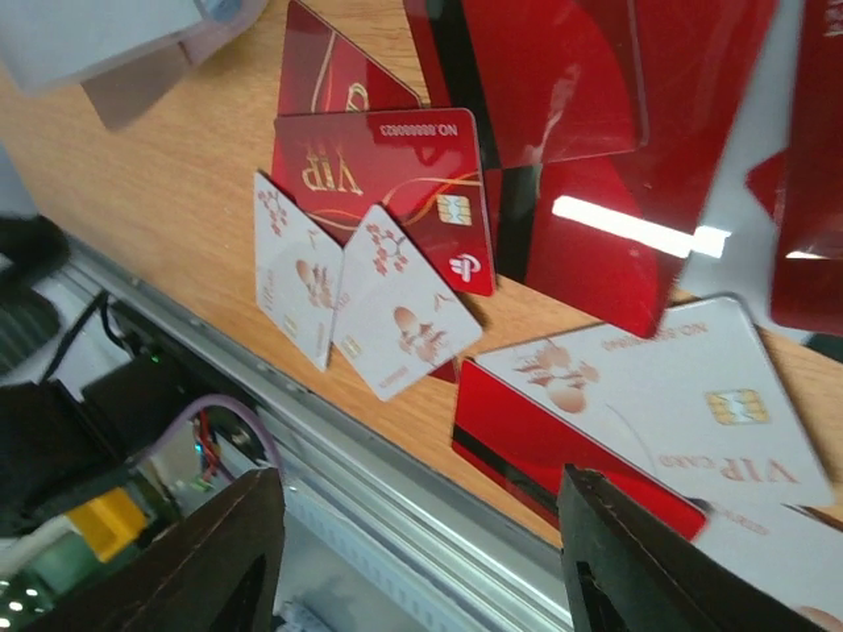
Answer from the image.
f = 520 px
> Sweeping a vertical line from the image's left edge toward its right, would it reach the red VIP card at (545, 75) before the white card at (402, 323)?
no
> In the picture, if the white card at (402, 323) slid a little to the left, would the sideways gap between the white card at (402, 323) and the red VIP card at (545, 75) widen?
yes
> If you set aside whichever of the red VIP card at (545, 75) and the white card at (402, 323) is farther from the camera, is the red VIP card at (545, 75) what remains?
yes
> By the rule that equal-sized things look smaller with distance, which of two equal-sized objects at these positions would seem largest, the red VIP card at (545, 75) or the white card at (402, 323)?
the red VIP card
